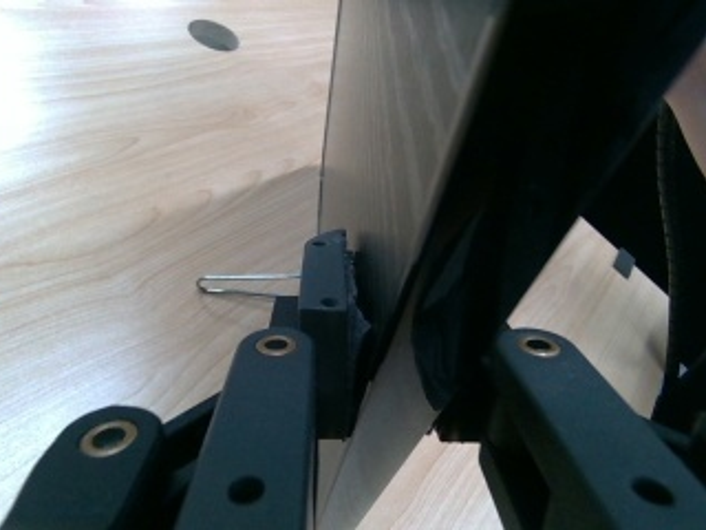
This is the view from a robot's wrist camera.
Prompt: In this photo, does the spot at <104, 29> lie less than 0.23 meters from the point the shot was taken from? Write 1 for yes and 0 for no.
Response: 0

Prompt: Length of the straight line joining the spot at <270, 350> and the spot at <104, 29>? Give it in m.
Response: 0.424 meters

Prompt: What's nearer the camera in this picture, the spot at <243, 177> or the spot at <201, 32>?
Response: The spot at <243, 177>

